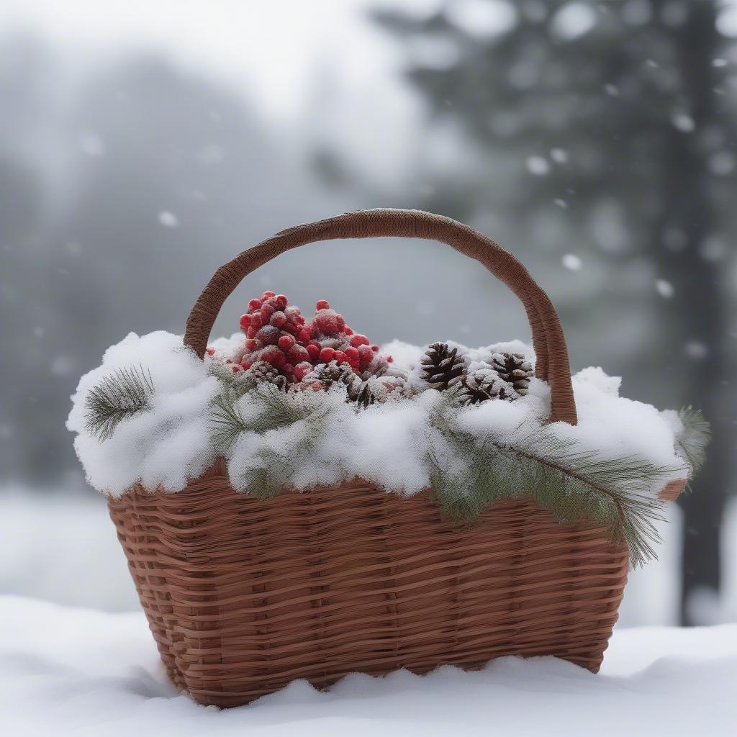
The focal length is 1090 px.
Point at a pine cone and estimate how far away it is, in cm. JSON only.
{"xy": [484, 387], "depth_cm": 76.4}
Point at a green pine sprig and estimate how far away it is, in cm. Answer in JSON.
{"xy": [548, 480], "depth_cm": 69.9}
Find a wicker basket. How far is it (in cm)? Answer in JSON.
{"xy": [363, 545], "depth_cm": 71.6}
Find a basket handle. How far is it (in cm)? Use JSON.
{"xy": [408, 230], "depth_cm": 77.0}
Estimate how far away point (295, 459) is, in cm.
67.9
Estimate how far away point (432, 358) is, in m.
0.788
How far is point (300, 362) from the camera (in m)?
0.789
